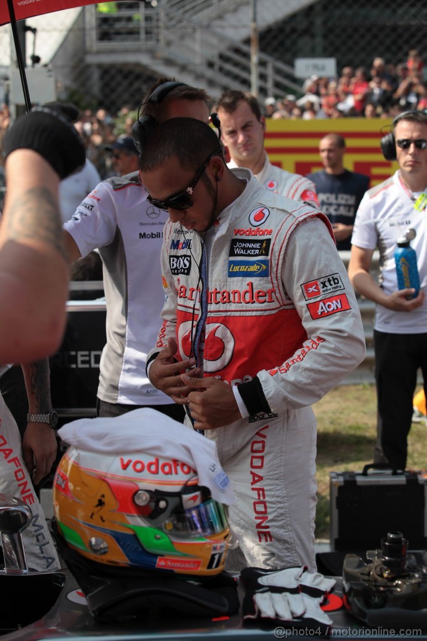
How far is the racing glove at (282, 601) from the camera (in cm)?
171.8
